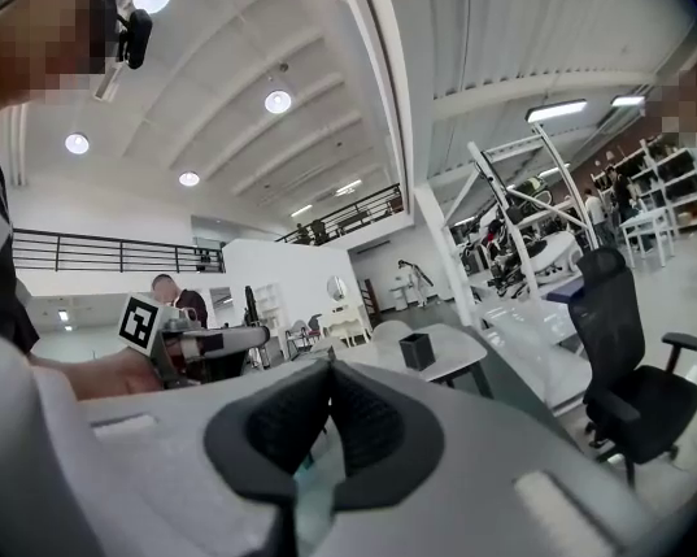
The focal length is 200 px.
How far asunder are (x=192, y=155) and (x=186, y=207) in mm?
1692

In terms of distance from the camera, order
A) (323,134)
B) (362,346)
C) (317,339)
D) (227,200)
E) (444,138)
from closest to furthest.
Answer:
(362,346) < (444,138) < (317,339) < (323,134) < (227,200)

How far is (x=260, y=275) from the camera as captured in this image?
16.950 ft

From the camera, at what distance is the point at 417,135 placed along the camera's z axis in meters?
1.733

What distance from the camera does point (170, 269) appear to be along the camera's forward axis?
4132 mm

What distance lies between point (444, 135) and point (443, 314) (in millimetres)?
3478

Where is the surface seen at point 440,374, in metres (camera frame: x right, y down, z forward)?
(0.333, 0.346, 0.646)

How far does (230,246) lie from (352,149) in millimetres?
5618

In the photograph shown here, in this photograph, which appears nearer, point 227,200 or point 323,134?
point 323,134

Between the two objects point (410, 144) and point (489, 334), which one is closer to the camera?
point (410, 144)

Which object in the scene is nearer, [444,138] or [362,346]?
[362,346]

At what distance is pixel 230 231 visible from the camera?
259.55 inches

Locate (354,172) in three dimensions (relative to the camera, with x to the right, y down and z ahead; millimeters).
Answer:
(348, -4691, 7924)

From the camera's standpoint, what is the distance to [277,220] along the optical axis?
8.273 metres

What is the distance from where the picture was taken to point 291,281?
16.145 ft

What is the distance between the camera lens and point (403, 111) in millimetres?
1531

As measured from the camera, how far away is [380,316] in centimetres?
576.5

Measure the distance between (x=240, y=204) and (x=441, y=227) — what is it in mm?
7259

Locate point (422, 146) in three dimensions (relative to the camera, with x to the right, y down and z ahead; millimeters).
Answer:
(895, -1523, 1943)

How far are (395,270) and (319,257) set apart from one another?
2.675 metres

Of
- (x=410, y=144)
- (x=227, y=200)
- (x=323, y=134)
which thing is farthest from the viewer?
(x=227, y=200)

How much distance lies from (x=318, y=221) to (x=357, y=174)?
11.325ft

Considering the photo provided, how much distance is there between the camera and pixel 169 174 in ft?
14.277
